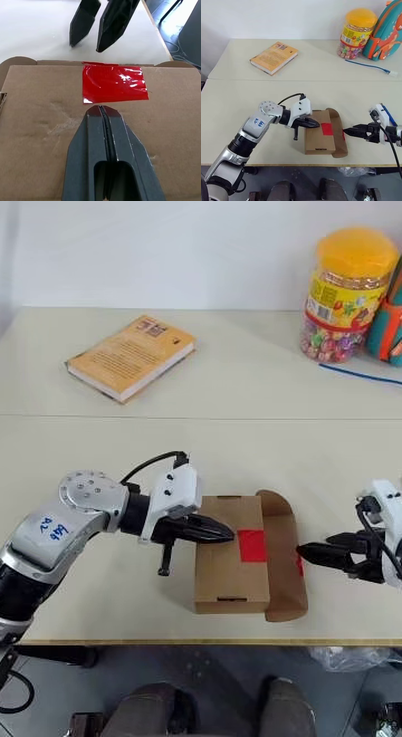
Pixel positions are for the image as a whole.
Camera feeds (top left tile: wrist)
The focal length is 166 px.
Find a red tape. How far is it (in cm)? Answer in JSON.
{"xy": [114, 83], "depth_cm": 12.2}
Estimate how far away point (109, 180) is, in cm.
6.2
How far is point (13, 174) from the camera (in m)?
0.080
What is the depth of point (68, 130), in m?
0.097
